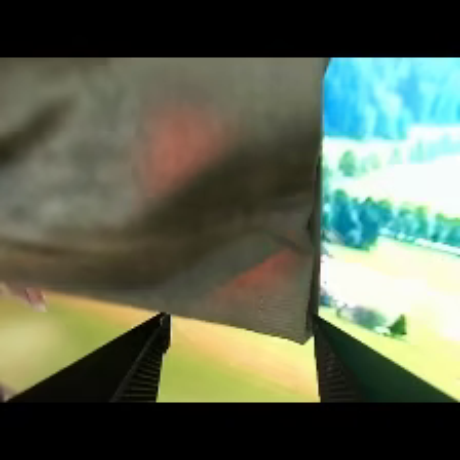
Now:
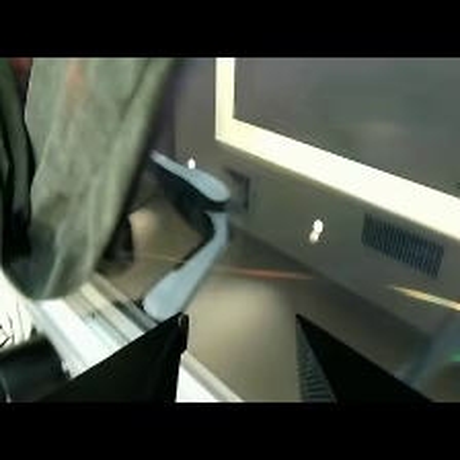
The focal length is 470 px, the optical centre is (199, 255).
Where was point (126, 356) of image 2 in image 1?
on the gripper
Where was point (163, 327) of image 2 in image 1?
on the gripper
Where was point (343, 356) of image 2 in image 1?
on the gripper
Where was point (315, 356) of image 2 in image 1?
on the gripper
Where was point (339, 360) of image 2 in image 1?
on the gripper
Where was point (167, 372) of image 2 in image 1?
on the gripper
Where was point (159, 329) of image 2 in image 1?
on the gripper
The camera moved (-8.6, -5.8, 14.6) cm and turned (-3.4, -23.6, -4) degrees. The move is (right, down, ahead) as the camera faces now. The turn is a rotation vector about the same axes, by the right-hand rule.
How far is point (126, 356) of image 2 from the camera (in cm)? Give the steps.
Same point in image 1: it moves with the camera, so can't triangulate
Estimated depth ≈ 12.7 cm
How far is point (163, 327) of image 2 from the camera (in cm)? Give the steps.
Same point in image 1: it moves with the camera, so can't triangulate
Estimated depth ≈ 15.0 cm
